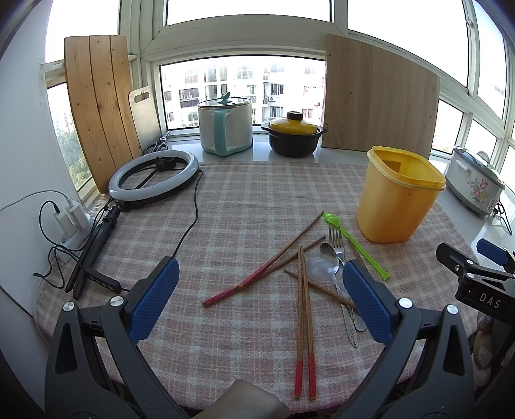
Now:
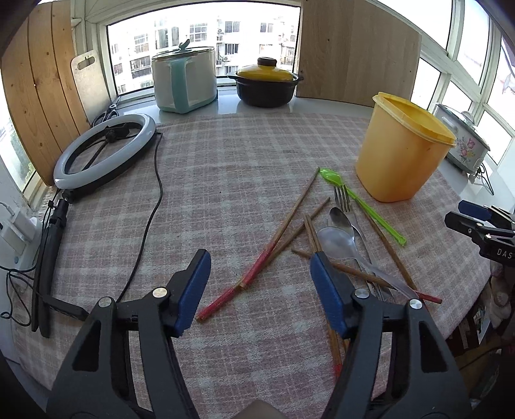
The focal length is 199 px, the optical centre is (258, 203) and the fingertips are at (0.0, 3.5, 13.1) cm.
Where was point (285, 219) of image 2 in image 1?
[283, 248]
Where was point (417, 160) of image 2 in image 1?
[401, 205]
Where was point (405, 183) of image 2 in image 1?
[392, 226]
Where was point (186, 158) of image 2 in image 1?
[220, 194]
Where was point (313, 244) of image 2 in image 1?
[300, 268]
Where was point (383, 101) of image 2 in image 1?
[374, 156]
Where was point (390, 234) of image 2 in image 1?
[375, 269]
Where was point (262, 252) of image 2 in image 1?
[260, 267]
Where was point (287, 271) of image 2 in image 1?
[277, 284]
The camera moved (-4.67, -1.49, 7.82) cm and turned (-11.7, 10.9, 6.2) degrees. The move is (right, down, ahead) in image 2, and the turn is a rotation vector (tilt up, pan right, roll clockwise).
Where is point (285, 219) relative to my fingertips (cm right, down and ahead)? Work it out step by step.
Same point in image 1: (283, 248)
Lens distortion: small
With the camera's turn undone = (283, 248) rotated by (11.7, -10.9, -6.2) degrees = (247, 206)
Shift in x = 247 - 285 = -38 px
Pixels from centre = 247 - 258 = -11 px
Depth = (focal length × move right - pixels from centre × move ahead) / shift = (199 × (-4.67) - (-11) × 7.82) / (-38) = (-929.33 - (-86.02)) / (-38) = -843.31 / (-38) = 22.2 cm
Right of the camera = (x - centre x) × depth / focal length = (285 - 258) × 22.2 / 199 = 3.0 cm
Down from the camera = (y - centre y) × depth / focal length = (219 - 203) × 22.2 / 199 = 1.8 cm
Offset = (right, down, depth) - fingertips = (3.0, 1.8, 22.2) - (0.0, 3.5, 13.1) = (3.0, -1.7, 9.1) cm
Is that point where the fingertips would close? no
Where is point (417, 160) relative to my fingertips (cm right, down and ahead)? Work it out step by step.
Same point in image 1: (401, 205)
Lens distortion: too large to triangulate
Depth by eye ≈ 19.1 cm
Right of the camera ≈ 20.6 cm
Down from the camera ≈ -5.7 cm
Offset = (right, down, depth) - fingertips = (20.6, -5.7, 19.1) - (0.0, 3.5, 13.1) = (20.6, -9.2, 6.0) cm
Is that point where the fingertips would close? no
